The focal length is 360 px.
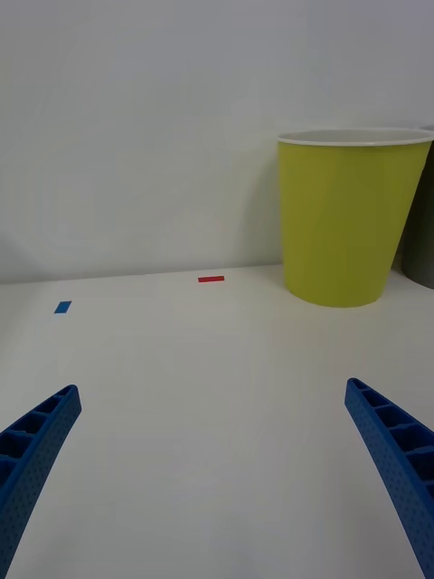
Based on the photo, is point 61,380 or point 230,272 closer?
point 61,380

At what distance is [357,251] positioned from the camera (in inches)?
18.64

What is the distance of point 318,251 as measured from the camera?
0.488 metres

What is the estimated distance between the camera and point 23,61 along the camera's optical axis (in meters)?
0.492

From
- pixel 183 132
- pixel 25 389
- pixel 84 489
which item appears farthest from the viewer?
pixel 183 132

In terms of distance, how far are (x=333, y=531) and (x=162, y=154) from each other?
20.72 inches

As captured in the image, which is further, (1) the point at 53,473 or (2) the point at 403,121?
(2) the point at 403,121

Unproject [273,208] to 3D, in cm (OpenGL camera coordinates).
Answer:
(10.0, 14.4, -61.7)

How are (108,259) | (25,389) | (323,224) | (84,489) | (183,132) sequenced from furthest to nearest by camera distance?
(108,259) > (183,132) > (323,224) > (25,389) > (84,489)

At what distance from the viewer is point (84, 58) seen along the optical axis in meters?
0.495

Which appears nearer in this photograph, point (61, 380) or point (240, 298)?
point (61, 380)

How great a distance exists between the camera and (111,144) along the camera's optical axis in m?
0.551

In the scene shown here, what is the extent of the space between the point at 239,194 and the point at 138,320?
0.270m

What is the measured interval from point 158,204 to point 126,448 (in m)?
0.402

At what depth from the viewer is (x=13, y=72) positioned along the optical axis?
49.8cm

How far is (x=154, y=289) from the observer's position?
1.979 feet

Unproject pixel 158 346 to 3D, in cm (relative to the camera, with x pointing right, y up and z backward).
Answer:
(-7.4, -7.1, -46.2)

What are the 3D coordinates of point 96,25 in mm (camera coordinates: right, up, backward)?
(-163, 361, -479)

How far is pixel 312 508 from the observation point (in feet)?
0.877

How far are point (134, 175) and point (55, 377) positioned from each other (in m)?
0.336

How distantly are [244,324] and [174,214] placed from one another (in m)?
0.239

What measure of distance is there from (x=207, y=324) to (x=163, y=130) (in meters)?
0.306

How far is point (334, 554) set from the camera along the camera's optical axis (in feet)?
0.786
